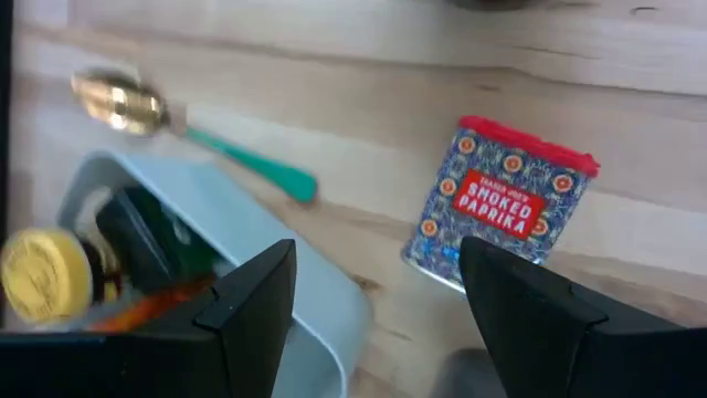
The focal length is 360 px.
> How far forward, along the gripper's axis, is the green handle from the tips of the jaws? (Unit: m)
0.142 meters
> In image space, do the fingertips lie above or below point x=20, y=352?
Above
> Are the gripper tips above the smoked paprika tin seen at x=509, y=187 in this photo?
No
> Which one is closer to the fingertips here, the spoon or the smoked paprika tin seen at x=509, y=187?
The smoked paprika tin
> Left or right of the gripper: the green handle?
Left
